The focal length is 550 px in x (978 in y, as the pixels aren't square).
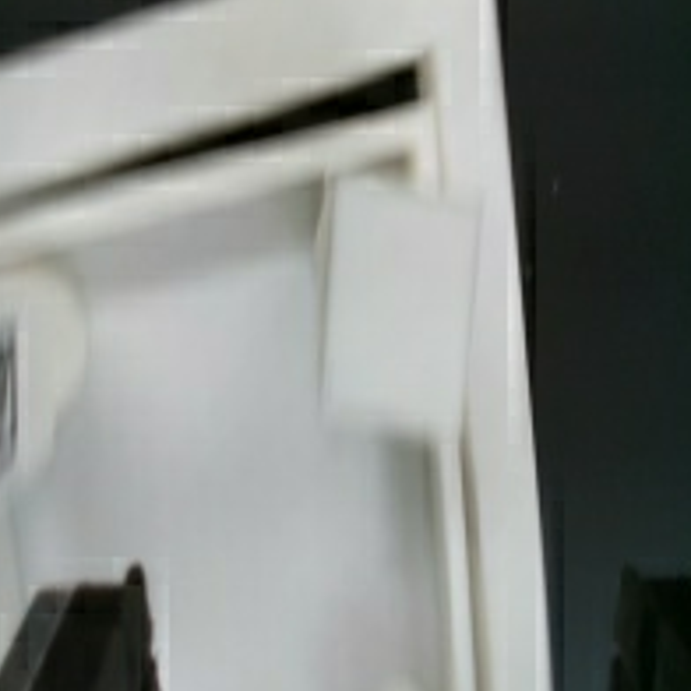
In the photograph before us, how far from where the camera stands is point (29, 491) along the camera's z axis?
0.20 m

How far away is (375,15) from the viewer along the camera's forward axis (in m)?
0.17

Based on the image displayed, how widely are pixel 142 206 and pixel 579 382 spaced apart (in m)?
0.17

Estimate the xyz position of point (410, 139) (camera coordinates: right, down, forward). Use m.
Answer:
(0.021, -0.037, 0.178)

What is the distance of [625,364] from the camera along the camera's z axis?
0.22 meters

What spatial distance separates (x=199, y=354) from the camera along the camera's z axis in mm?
204

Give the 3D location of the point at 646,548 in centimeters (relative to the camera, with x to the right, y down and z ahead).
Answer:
(12.1, 4.6, 22.6)

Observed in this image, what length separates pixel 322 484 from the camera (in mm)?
211

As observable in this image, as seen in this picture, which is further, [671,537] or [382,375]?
[671,537]

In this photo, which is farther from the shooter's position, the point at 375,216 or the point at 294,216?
the point at 294,216

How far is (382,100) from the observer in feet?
0.63

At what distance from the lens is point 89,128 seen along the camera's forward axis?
0.17m

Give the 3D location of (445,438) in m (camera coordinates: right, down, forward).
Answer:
(0.034, 0.018, 0.186)

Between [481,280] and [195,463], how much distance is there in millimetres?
110

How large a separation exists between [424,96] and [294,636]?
0.405 ft

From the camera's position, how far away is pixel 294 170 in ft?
0.63

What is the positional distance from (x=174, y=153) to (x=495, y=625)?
0.14 metres

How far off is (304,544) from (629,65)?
6.21 inches

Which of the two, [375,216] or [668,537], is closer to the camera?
[375,216]

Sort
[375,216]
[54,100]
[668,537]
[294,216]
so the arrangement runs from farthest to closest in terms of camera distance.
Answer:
[668,537] > [294,216] > [54,100] > [375,216]

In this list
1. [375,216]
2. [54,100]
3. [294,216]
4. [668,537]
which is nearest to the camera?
[375,216]

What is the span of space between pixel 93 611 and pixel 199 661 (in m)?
0.15

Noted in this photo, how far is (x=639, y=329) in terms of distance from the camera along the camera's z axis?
0.22 metres
